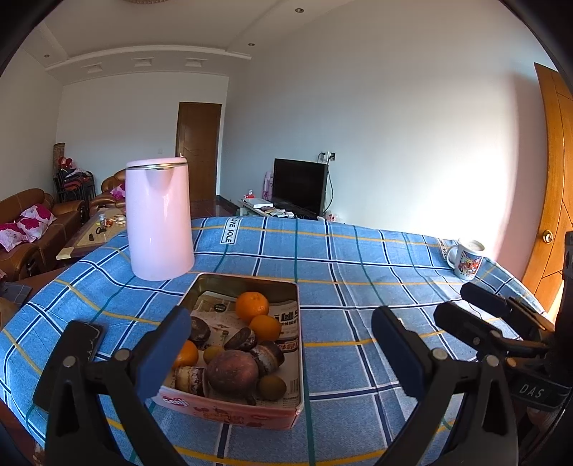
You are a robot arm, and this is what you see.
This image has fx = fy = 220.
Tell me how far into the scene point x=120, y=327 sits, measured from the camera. about 22.8 centimetres
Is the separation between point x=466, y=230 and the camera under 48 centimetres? no
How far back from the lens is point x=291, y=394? about 18.7 centimetres
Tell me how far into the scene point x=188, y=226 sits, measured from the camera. about 39.3 centimetres
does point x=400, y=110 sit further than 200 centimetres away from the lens no
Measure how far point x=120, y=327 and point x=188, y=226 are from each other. about 22.8 centimetres
